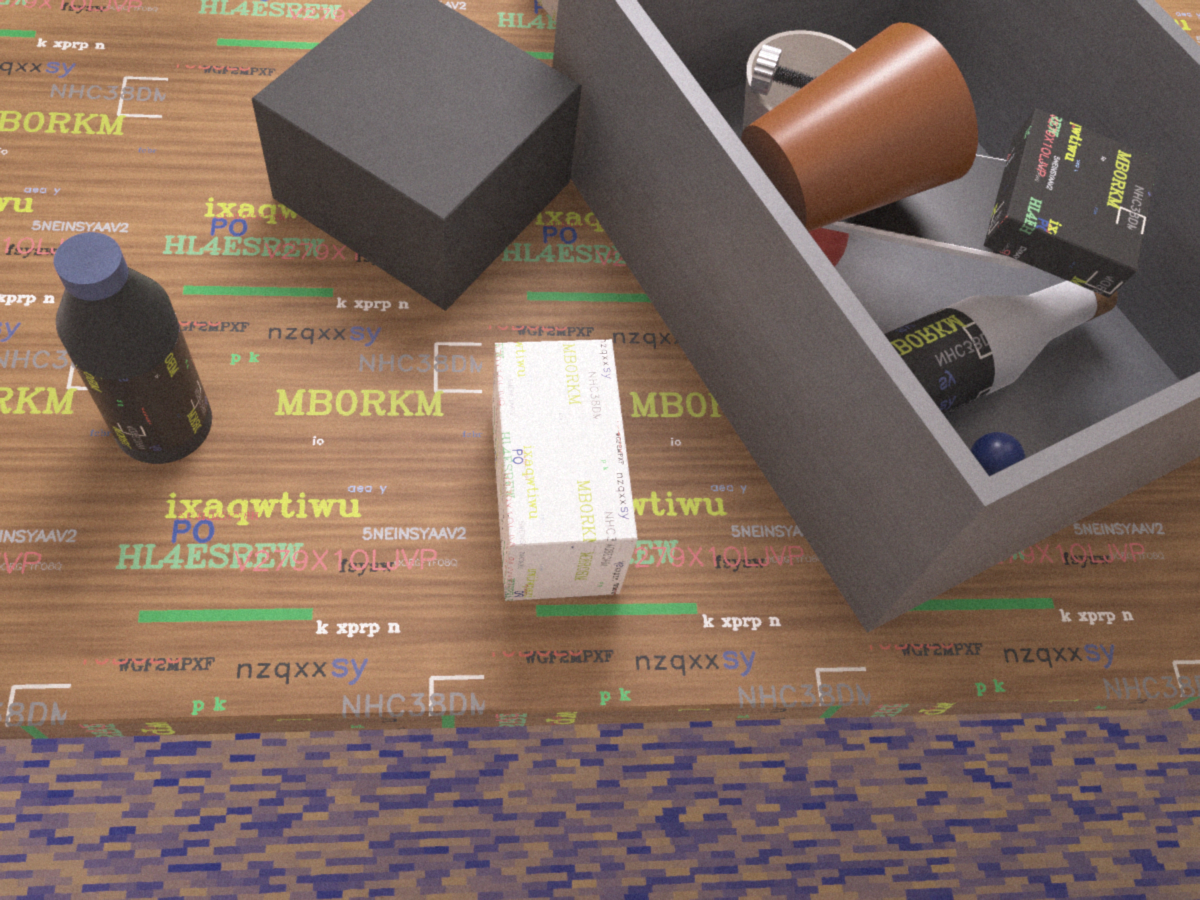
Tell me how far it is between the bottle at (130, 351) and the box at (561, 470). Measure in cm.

~22.1 centimetres

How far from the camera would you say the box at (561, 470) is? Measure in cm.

~60.4 centimetres

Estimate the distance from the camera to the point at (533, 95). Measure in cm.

~70.8 centimetres

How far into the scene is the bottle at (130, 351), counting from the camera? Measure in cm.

~57.1 centimetres

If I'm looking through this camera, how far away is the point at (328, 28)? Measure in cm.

~83.9 centimetres

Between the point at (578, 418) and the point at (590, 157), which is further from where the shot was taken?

The point at (590, 157)

